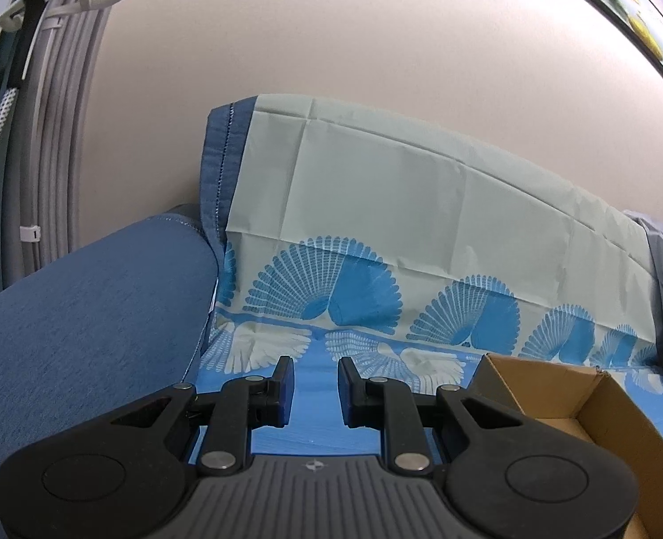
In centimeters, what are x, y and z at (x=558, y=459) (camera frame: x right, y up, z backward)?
(4.9, -4.0, -4.9)

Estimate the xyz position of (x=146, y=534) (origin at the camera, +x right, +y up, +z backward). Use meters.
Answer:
(-0.030, -0.043, -0.034)

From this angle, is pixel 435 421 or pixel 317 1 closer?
pixel 435 421

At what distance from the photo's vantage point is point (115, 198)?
692 mm

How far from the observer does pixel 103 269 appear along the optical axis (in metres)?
0.290

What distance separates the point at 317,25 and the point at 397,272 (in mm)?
584

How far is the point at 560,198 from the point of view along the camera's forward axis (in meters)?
0.615

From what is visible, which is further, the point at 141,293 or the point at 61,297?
the point at 141,293

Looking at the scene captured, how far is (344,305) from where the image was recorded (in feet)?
1.906

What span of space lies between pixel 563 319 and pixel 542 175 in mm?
343

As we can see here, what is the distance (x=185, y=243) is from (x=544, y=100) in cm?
94.7

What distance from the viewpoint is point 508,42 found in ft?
2.071

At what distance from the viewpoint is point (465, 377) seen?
1.770 ft

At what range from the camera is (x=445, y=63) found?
647mm

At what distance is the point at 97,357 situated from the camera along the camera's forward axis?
198 millimetres

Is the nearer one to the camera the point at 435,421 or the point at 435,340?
the point at 435,421

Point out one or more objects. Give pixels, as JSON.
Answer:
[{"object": "open cardboard box", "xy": [615, 414]}]

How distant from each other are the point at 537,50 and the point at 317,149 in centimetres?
75.0
